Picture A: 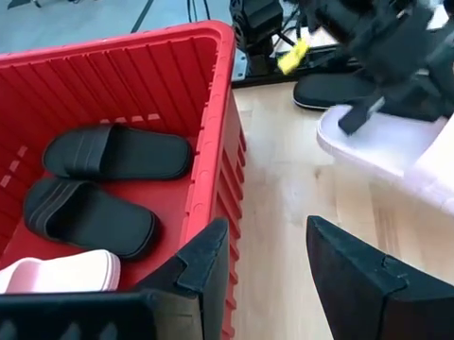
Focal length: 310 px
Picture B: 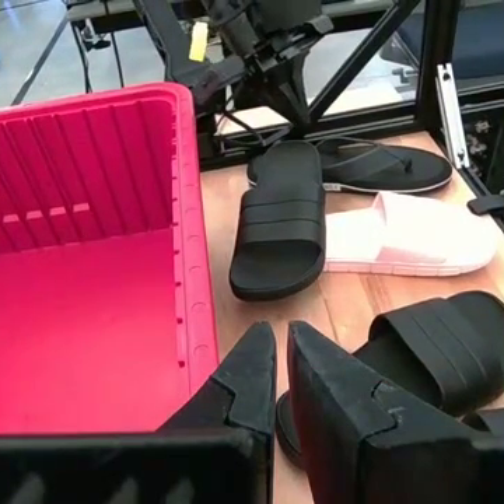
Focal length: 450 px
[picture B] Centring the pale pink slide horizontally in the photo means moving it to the left.
